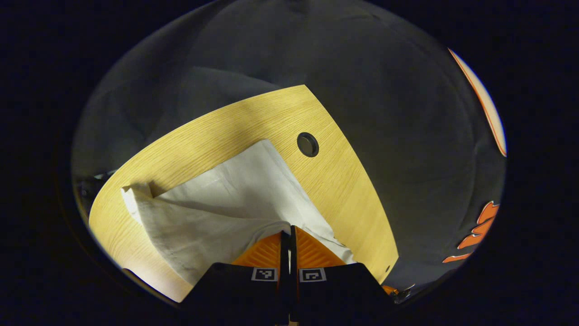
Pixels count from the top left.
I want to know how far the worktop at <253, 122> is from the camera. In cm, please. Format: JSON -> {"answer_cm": 24.3}
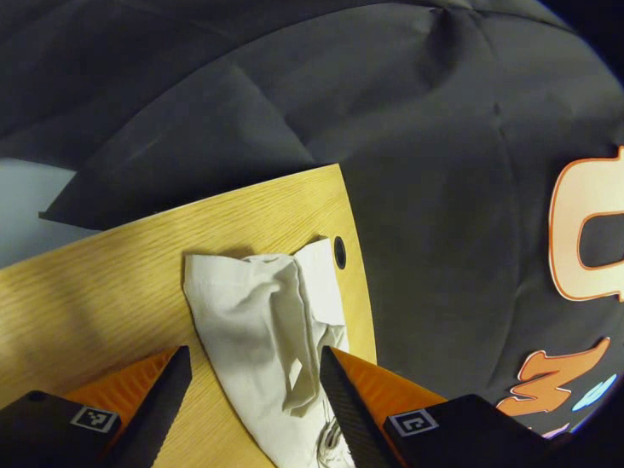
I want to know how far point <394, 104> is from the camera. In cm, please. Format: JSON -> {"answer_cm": 37.2}
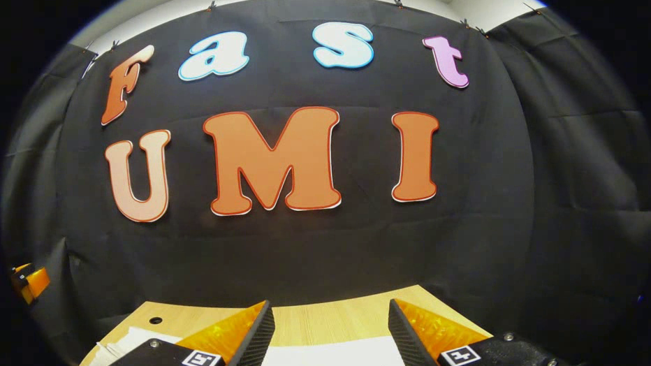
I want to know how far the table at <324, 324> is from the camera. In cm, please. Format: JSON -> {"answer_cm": 55.3}
